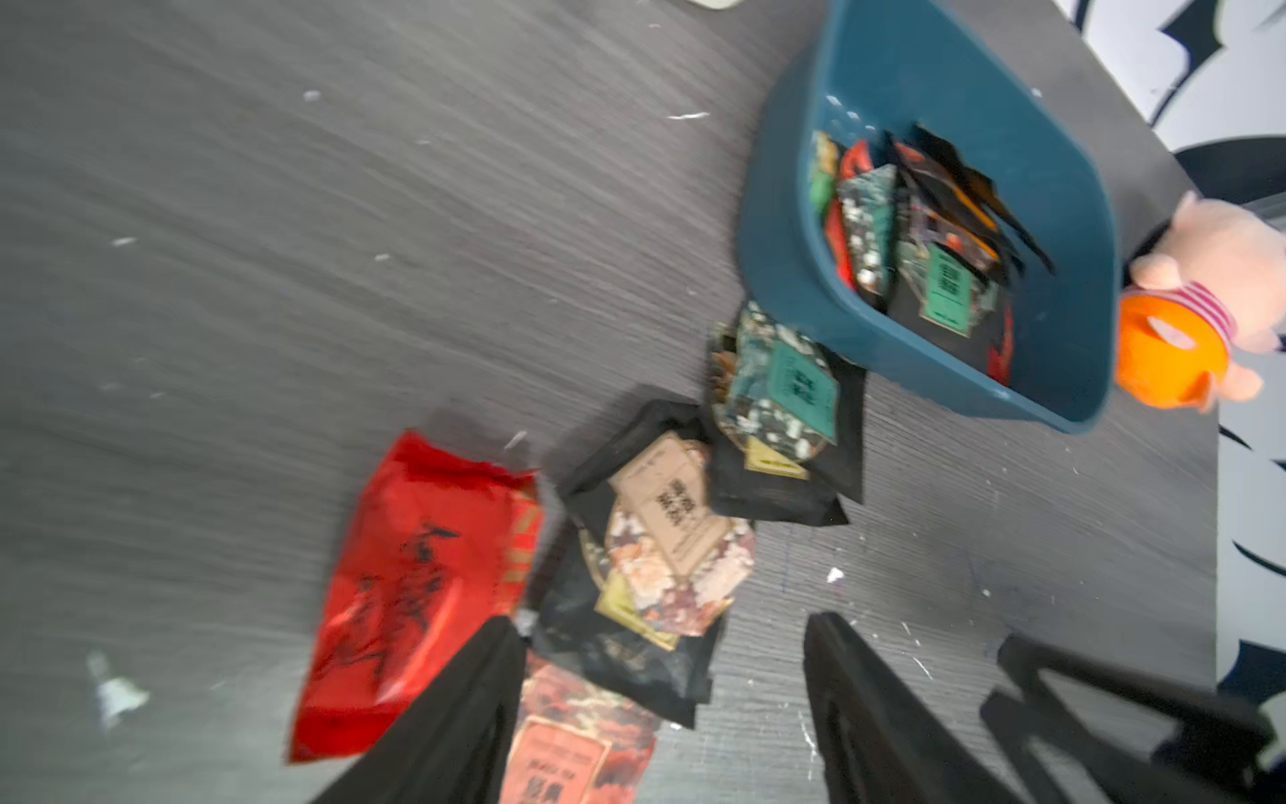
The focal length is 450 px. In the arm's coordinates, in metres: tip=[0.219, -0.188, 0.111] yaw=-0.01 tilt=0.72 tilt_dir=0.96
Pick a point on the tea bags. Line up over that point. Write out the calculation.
Tea bags: pixel (802, 390)
Going straight down, the gripper lands at: (545, 547)
Offset right in the picture ≈ 0.120 m
Offset up in the picture ≈ 0.063 m
Picture right, in the arm's axes = (cos(yaw), sin(yaw)) = (cos(-0.01), sin(-0.01)) = (1.000, -0.010)
Picture up, in the arm's axes = (-sin(yaw), cos(yaw)) = (0.010, 1.000)
Move = offset right × picture right + offset up × picture up = 0.120 × (1.000, -0.010) + 0.063 × (0.010, 1.000) = (0.121, 0.062) m
New position = tip + move = (0.219, -0.188) + (0.121, 0.062) = (0.340, -0.126) m
Length of the move = √(0.121² + 0.062²) = 0.136 m
Lined up before the move (within 0.02 m)? 0.136 ≥ 0.02, so no
